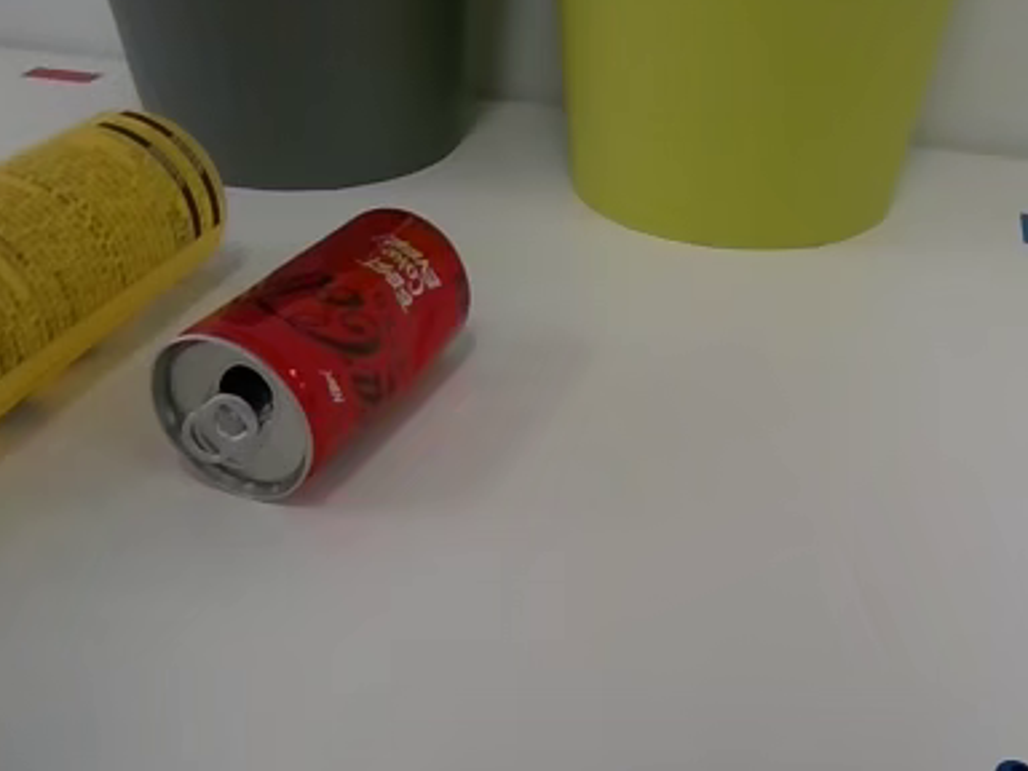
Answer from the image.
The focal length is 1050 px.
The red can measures 52 millimetres across.
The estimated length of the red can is 108 millimetres.
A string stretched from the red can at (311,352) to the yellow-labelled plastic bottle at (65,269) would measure 100 millimetres.
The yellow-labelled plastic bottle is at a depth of 326 millimetres.
